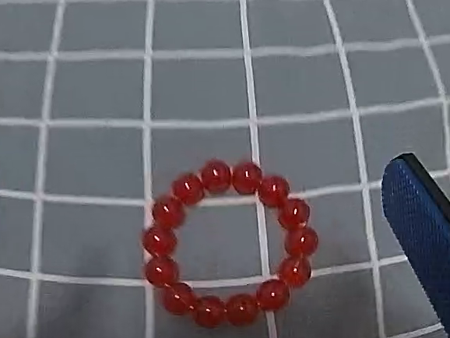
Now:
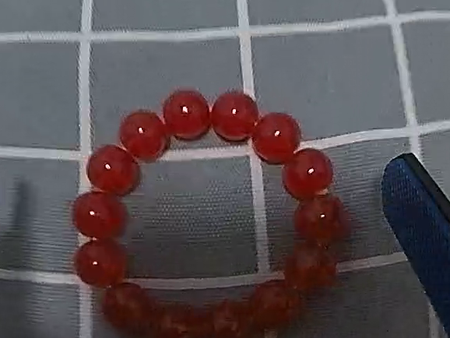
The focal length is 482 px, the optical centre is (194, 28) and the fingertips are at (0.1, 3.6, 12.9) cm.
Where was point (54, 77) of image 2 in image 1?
[126, 150]
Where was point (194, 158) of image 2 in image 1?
[220, 203]
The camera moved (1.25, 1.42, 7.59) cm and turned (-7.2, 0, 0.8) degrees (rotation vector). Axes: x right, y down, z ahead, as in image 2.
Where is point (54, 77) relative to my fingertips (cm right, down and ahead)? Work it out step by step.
Same point in image 1: (126, 150)
Lens distortion: small
With the camera's turn undone = (126, 150) rotated by (7.2, 0, -0.8) degrees = (129, 88)
Disparity in x = 129 − 54 = 75 px
Pixels from centre = 129 − 194 = -65 px
Depth = (focal length × move right − pixels from centre × move ahead) / disparity = (482 × 1.25 − (-65) × 7.59) / 75 = (602.5 − (-493.35)) / 75 = 1095.85 / 75 = 14.6 cm
Right of the camera ≈ -4.4 cm
Down from the camera ≈ 1.6 cm
Offset = (right, down, depth) − fingertips = (-4.4, 1.6, 14.6) − (0.1, 3.6, 12.9) = (-4.5, -2.0, 1.7) cm
Would the fingertips close on that exact spot? no
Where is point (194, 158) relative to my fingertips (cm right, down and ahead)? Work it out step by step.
Same point in image 1: (220, 203)
Lens distortion: too large to triangulate
Depth ≈ 13.1 cm
Right of the camera = (x − centre x) × depth / focal length = (194 − 194) × 13.1 / 482 = 0.0 cm
Down from the camera = (y − centre y) × depth / focal length = (158 − 28) × 13.1 / 482 = 3.5 cm
Offset = (right, down, depth) − fingertips = (0.0, 3.5, 13.1) − (0.1, 3.6, 12.9) = (-0.1, -0.1, 0.2) cm
Would the fingertips close on that exact spot? yes
